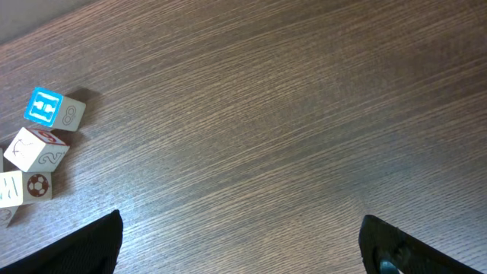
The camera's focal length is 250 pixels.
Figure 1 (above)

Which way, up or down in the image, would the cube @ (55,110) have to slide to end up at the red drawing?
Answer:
down
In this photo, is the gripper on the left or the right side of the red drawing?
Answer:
right
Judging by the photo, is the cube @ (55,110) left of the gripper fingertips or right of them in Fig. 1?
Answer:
left
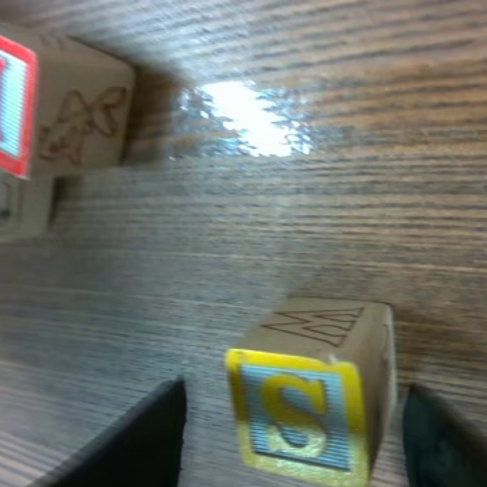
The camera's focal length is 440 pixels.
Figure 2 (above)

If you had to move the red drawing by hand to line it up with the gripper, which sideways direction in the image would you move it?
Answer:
right
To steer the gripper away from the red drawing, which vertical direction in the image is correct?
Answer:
down
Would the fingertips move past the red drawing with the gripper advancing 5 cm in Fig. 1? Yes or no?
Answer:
no
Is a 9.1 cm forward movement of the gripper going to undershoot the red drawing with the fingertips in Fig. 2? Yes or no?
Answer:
no
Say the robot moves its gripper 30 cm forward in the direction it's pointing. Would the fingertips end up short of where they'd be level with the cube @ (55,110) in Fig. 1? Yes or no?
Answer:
no
